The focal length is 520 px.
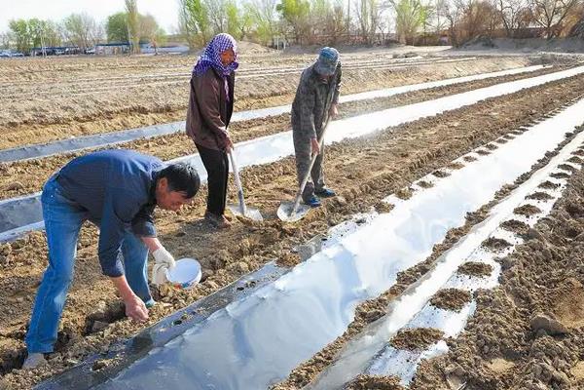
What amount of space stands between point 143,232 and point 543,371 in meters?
2.11

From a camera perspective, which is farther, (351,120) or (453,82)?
(453,82)

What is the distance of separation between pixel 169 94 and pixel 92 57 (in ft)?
111

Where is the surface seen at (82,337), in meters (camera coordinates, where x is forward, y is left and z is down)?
(2.99, 1.21, 0.82)

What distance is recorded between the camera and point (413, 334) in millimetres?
2848

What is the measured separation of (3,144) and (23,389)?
233 inches

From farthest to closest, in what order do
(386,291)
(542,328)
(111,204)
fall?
(386,291) > (542,328) > (111,204)

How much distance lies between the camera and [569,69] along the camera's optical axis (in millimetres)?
19875

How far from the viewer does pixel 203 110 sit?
13.6 feet

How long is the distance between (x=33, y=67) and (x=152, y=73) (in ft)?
32.1

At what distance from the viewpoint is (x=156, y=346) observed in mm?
2713

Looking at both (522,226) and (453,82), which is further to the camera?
(453,82)

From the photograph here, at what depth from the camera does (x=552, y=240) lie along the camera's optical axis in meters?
4.15

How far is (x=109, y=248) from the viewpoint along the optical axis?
2.30 meters

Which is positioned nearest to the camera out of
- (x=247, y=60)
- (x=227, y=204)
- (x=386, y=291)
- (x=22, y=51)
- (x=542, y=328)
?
(x=542, y=328)

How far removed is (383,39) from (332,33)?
5037 mm

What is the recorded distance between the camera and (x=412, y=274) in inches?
145

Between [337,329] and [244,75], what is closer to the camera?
[337,329]

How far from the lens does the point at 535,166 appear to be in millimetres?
6219

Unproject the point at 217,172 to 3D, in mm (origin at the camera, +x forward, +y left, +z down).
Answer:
(4422, 635, -195)

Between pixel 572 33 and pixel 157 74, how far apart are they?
30845mm

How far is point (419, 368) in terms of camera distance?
8.48 feet

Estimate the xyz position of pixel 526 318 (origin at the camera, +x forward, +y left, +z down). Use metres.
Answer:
(3.11, -1.40, 0.74)
